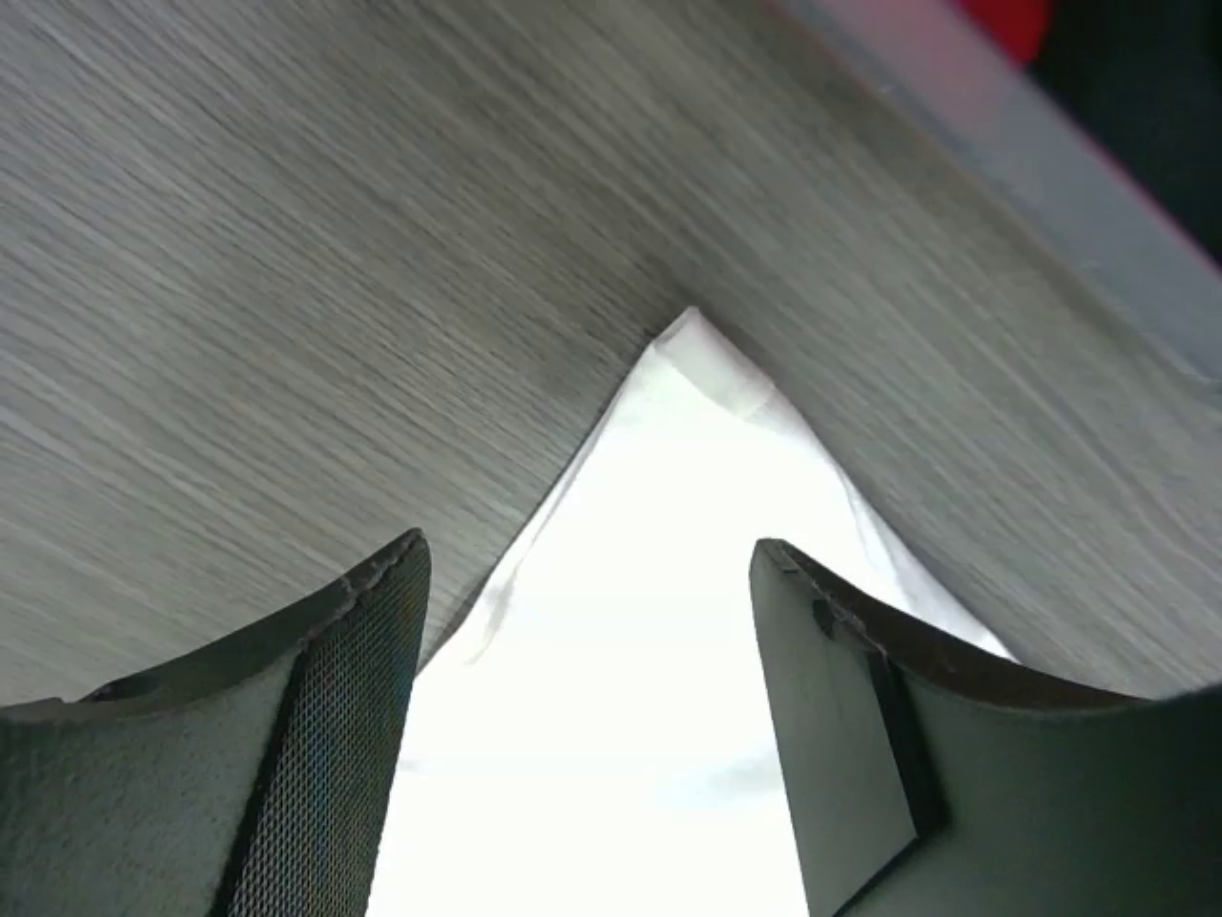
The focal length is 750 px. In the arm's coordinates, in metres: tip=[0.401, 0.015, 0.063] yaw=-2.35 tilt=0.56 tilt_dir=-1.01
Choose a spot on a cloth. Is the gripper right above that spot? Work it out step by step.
Cloth: pixel (592, 768)
Where the gripper would land: (570, 470)
Offset right in the image ≈ 0.006 m
Offset up in the image ≈ -0.100 m
Image right, in the arm's axes = (cos(yaw), sin(yaw)) = (cos(-2.35), sin(-2.35)) = (-0.703, -0.711)
Image up, in the arm's axes = (-sin(yaw), cos(yaw)) = (0.711, -0.703)
Move = offset right × image right + offset up × image up = 0.006 × (-0.703, -0.711) + (-0.100) × (0.711, -0.703) = (-0.075, 0.066) m
New position = tip + move = (0.401, 0.015) + (-0.075, 0.066) = (0.326, 0.081) m
Length of the move = √((-0.075)² + 0.066²) = 0.100 m
Lined up (within 0.02 m)? 0.100 ≥ 0.02, so no
